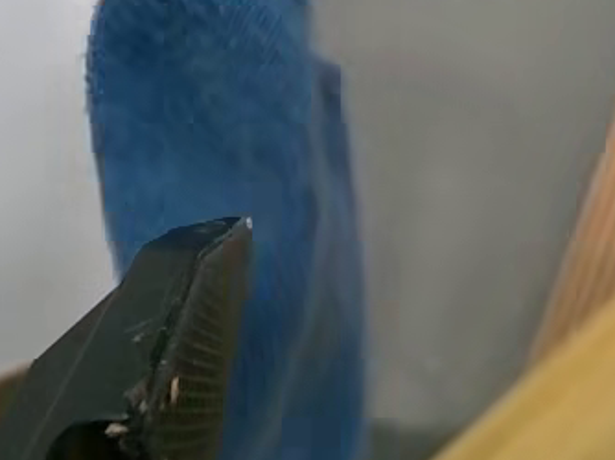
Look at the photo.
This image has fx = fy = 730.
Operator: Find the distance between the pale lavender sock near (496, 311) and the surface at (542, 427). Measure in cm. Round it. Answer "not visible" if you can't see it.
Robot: not visible
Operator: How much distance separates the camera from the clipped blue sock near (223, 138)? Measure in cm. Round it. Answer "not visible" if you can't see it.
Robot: Somewhere near 12 centimetres.
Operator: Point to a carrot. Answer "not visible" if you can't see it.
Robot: not visible
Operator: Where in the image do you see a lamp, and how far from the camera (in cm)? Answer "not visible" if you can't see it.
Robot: not visible
